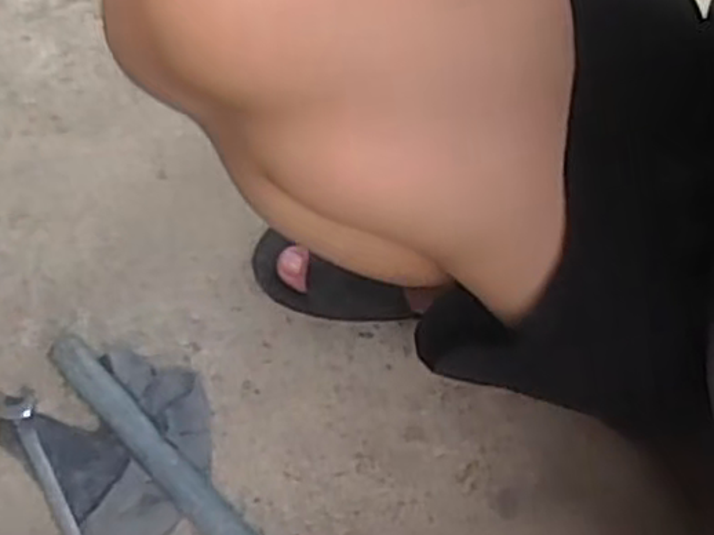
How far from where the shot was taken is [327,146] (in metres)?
0.313

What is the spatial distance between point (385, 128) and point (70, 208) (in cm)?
48.4

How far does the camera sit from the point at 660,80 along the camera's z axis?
0.368m

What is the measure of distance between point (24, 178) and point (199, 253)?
6.37 inches

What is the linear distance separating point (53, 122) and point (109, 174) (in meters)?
0.069

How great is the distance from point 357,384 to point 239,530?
13.9 centimetres

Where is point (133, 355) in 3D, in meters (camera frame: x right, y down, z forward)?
(-0.163, 0.064, 0.653)

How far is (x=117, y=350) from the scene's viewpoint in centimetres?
66.5

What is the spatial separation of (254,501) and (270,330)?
0.425 ft

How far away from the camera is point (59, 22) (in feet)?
2.591

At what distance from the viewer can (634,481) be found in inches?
24.48

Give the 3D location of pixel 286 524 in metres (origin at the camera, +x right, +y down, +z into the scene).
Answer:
(-0.049, 0.177, 0.618)

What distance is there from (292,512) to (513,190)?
35.6 centimetres

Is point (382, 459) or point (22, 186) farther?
point (22, 186)

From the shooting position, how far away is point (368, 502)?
2.058 feet

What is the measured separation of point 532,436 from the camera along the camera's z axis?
0.642 meters

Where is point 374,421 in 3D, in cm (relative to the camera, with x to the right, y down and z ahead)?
(1.2, 11.1, 65.3)

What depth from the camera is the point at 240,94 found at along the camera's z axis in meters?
0.297

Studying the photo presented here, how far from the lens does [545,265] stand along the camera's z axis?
14.98 inches

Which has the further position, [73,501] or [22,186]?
[22,186]
